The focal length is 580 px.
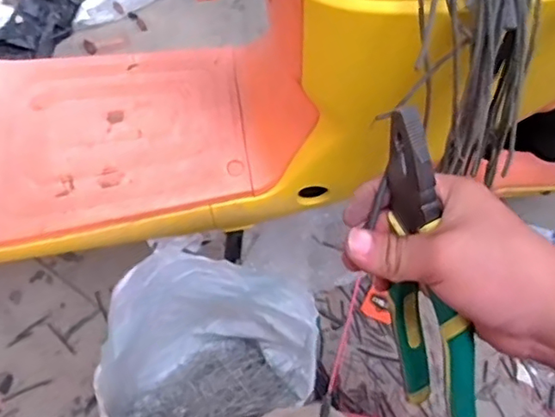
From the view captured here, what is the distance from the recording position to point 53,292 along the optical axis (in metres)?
0.918

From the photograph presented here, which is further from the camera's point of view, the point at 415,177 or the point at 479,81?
the point at 479,81

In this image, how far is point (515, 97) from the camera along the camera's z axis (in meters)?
0.456

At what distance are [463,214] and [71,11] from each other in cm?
121.4

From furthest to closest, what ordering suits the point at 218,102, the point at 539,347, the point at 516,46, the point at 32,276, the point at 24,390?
the point at 32,276, the point at 24,390, the point at 218,102, the point at 516,46, the point at 539,347

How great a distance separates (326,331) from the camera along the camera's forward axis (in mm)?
889

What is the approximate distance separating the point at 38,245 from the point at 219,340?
28.7 cm

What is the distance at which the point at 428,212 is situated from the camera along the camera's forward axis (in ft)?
1.039

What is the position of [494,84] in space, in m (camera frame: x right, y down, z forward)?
(0.181, -0.104, 0.465)

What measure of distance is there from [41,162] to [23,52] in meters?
0.596

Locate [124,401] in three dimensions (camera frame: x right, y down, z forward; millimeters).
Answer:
(-204, 256, 809)

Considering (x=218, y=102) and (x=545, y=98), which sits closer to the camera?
(x=545, y=98)

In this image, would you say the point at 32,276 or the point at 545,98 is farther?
the point at 32,276

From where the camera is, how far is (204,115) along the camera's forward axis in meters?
0.750

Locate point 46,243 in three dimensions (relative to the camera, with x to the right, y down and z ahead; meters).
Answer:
(-0.274, 0.039, 0.705)

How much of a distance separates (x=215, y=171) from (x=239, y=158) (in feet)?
0.114

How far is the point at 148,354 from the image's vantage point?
0.814 meters

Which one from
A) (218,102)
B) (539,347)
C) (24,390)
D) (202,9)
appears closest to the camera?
(539,347)

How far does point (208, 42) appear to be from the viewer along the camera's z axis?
1249 mm

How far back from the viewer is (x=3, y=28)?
4.044 feet

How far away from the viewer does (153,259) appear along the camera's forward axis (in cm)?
65.7

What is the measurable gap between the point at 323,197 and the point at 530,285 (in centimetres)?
46.7

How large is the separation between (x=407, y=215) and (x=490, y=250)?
0.192 ft
